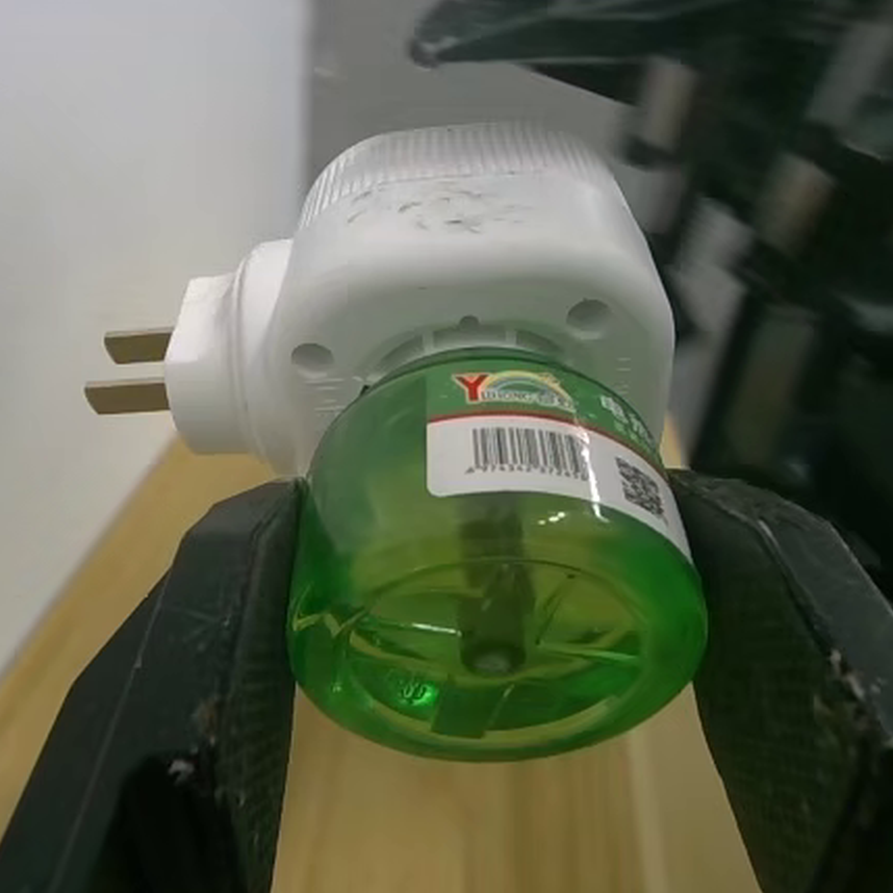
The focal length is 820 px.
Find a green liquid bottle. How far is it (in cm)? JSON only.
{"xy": [494, 602], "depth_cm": 7.7}
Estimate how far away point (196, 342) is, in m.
0.115
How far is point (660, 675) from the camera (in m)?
0.083
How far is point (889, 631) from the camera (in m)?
0.064
